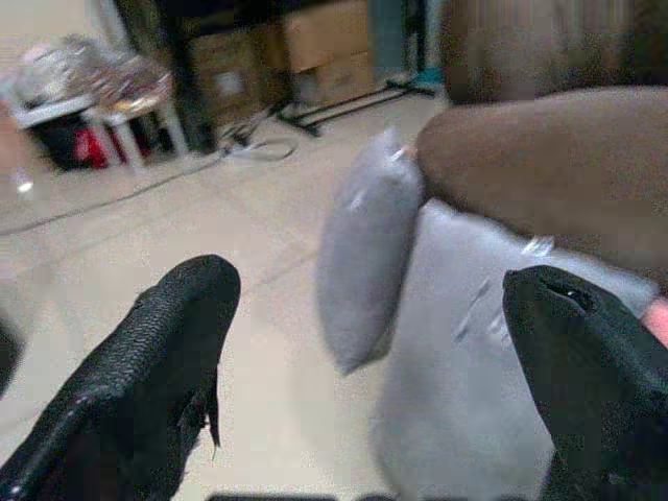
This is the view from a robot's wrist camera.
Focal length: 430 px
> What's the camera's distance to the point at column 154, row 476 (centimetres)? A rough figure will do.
About 7 cm from the camera.
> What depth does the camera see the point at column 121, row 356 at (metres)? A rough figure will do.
Roughly 0.06 m.
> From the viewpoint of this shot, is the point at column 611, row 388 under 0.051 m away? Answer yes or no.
no
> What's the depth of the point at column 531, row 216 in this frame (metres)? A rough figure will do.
Roughly 0.51 m from the viewpoint.
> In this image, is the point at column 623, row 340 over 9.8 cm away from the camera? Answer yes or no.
no
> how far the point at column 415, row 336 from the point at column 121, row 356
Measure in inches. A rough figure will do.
I'd say 20 in.
